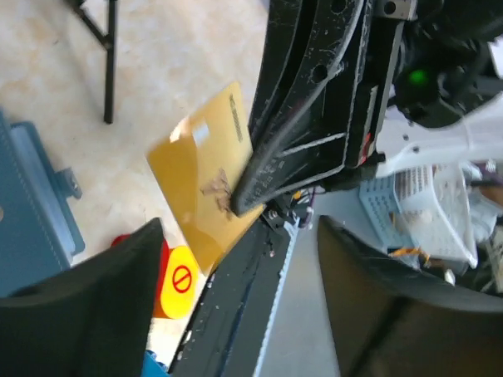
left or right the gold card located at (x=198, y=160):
Left.
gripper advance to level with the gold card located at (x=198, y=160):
2.2cm.
